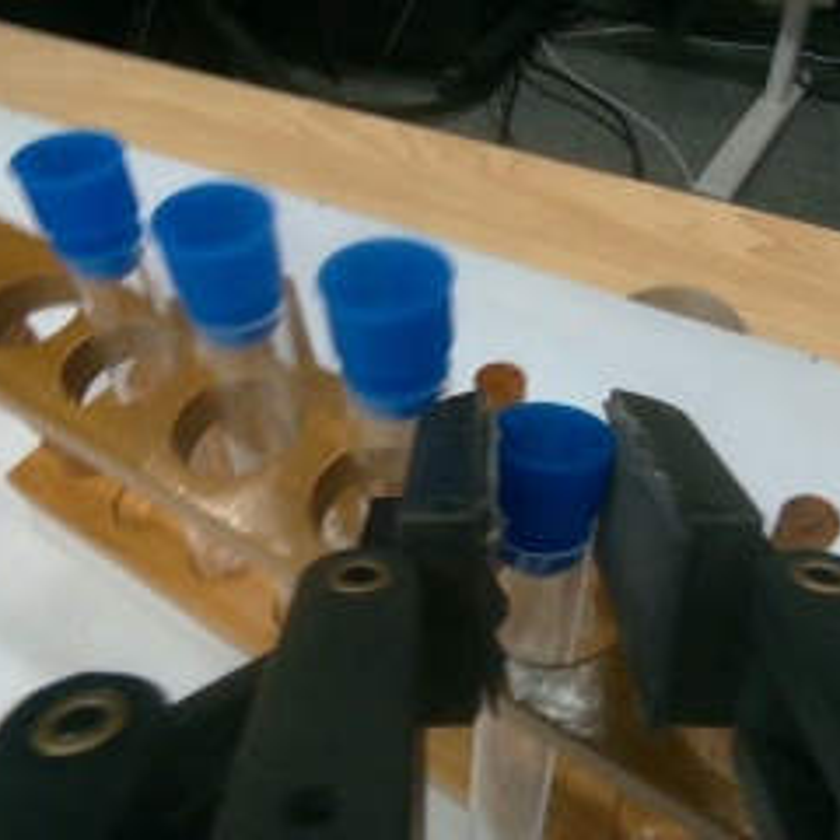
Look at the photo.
To shift a zoomed-in viewing window from the blue-capped tube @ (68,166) over to the blue cap @ (386,274), would the window move right or left? Right
Stitching this image onto the right end of a panorama, would the blue-capped tube sit nearer the stitch line than the far edge? Yes
